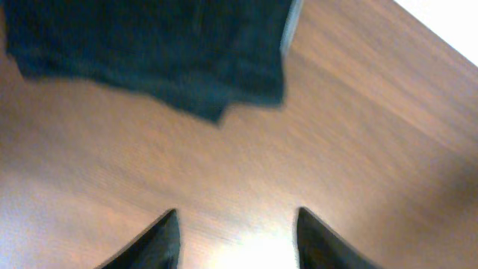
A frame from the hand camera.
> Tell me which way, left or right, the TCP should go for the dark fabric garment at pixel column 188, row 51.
Left
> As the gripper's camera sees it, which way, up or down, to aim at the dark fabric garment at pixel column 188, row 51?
Up
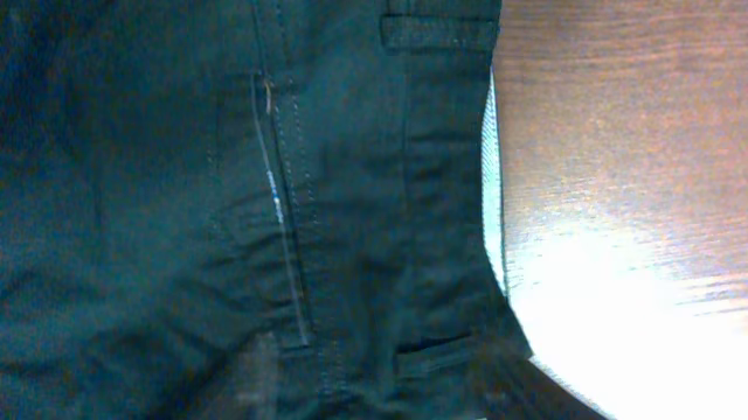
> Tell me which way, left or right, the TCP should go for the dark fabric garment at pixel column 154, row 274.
Left
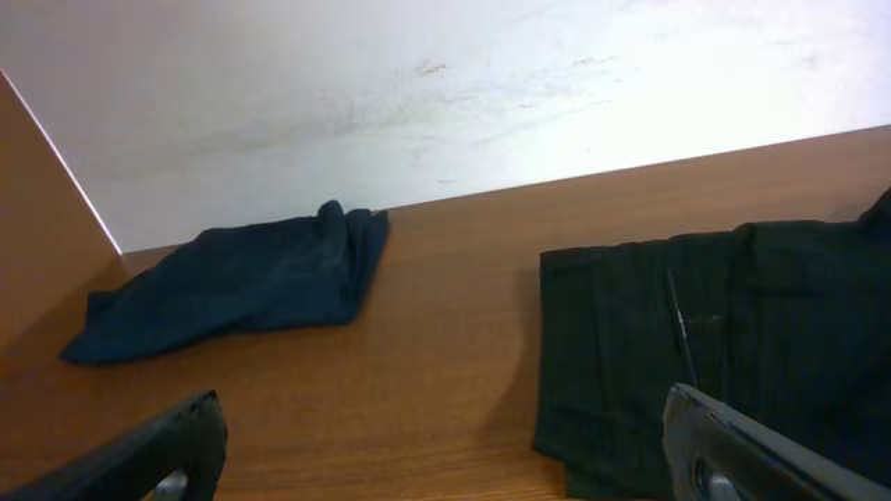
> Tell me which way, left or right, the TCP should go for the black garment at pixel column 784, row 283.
Right
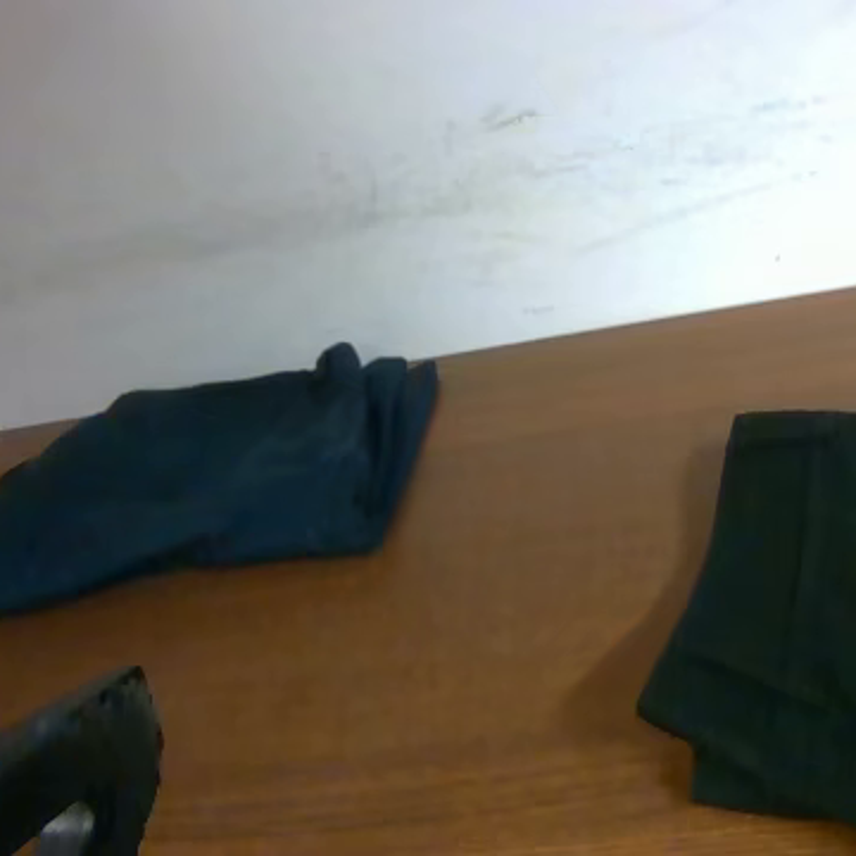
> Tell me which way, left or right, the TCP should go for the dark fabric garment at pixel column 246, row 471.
Left
